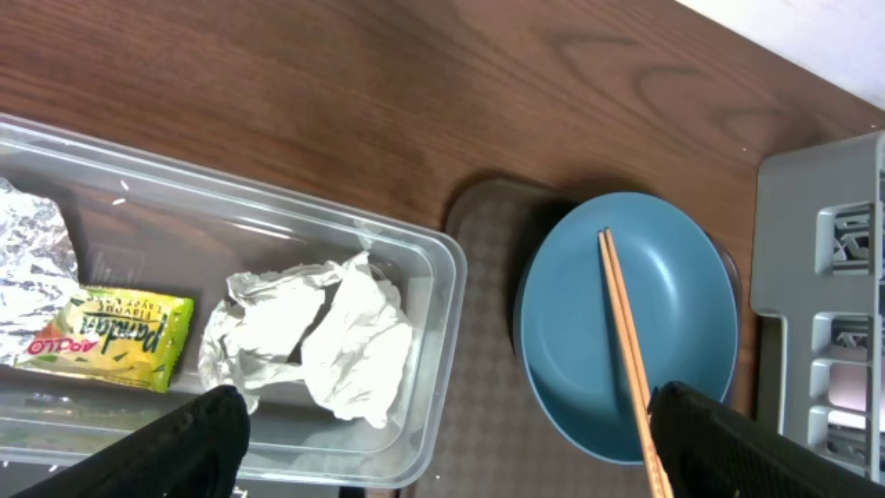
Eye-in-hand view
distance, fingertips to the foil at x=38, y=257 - 0.275 metres
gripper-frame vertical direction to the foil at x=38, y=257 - down
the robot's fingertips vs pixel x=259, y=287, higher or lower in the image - lower
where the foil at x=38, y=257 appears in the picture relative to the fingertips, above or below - above
